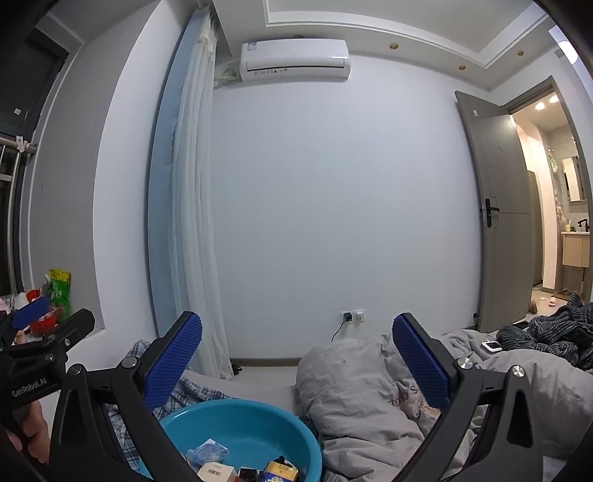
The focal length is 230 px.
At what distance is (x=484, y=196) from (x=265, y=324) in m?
1.945

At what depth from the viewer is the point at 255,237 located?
4.744 feet

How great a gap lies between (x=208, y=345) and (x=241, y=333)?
584 mm

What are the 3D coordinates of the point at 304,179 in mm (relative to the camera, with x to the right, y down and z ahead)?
(58, -441, 1429)

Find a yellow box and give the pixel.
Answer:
[282, 472]

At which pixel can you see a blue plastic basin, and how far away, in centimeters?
[237,423], 40.6 centimeters

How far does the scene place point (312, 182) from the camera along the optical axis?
1.430 m

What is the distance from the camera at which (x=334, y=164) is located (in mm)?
1424

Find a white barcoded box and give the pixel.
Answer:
(217,473)

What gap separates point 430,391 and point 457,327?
2.009m

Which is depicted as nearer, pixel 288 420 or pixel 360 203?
pixel 288 420

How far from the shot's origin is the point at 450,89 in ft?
4.510

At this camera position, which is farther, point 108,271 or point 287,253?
point 287,253

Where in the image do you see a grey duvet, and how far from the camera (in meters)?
[371, 393], 0.393 meters

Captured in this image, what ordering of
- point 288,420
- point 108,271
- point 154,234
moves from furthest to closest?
1. point 154,234
2. point 108,271
3. point 288,420

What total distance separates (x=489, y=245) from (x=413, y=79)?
5.033ft

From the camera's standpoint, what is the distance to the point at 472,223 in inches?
56.32

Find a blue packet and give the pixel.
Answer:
[208, 453]

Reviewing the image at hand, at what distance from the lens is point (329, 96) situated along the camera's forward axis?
1400 mm

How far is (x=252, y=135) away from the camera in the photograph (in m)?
1.417

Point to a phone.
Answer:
(492, 346)

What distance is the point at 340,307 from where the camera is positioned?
4.805ft

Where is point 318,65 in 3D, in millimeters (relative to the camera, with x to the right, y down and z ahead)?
(170, -1318, 1261)
